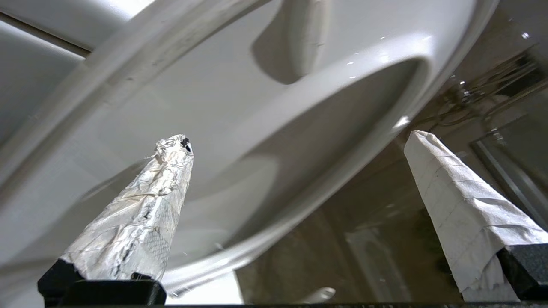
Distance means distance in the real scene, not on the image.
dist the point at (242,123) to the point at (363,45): 8.5 cm
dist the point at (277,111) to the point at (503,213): 11.3 cm
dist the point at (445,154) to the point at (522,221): 3.3 cm
